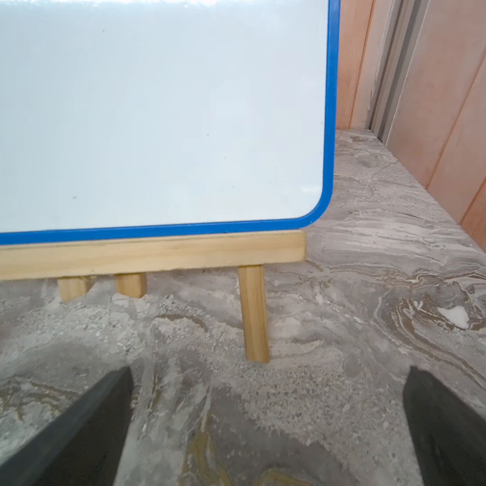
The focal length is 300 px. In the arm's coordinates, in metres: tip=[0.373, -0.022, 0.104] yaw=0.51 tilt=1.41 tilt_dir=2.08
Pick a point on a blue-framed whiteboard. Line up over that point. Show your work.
Blue-framed whiteboard: pixel (91, 91)
Spot straight below the gripper: (268, 485)
Gap right in the image: about -0.088 m
Gap up in the image: about 0.099 m
Image right, in the arm's axes = (cos(yaw), sin(yaw)) = (cos(0.51), sin(0.51)) = (0.873, 0.488)
Image up, in the arm's axes = (-sin(yaw), cos(yaw)) = (-0.488, 0.873)
Move = gap right * image right + gap up * image up = -0.088 * (0.873, 0.488) + 0.099 * (-0.488, 0.873) = (-0.125, 0.043) m
Target = tip + move = (0.373, -0.022) + (-0.125, 0.043) = (0.248, 0.021) m
Distance to move = sqrt((-0.125)^2 + 0.043^2) = 0.132 m
Lined up before the move (within 0.02 m)? 0.132 >= 0.02, so no
